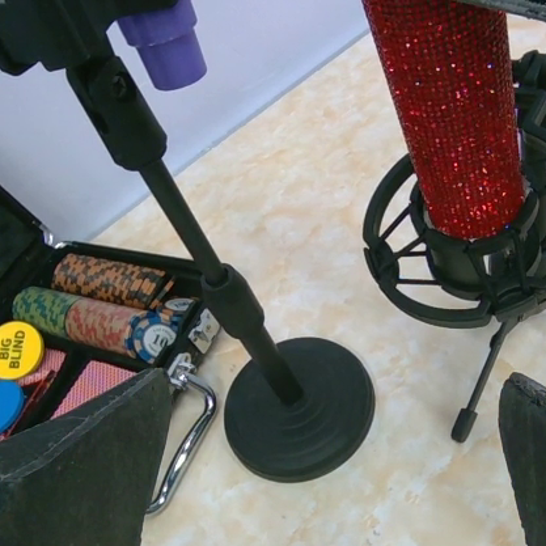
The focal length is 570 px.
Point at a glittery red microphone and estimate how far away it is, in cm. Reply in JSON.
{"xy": [440, 38], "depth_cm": 16.6}
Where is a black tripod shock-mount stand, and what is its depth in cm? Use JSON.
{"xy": [506, 271], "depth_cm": 23.0}
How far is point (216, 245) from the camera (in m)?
0.54
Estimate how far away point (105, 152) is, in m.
0.61
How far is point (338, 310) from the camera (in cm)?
45.6
